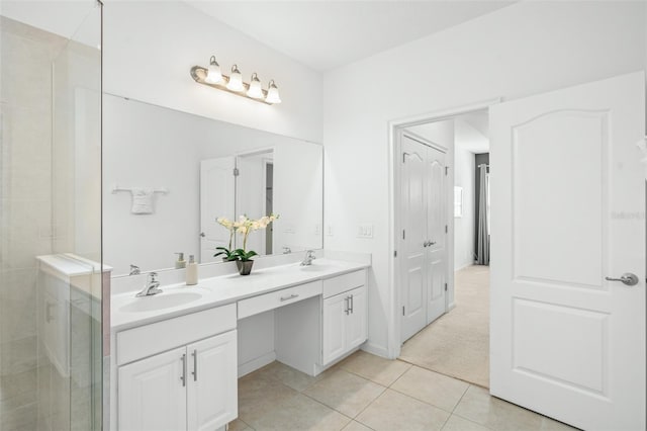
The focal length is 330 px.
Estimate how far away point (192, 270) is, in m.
2.045
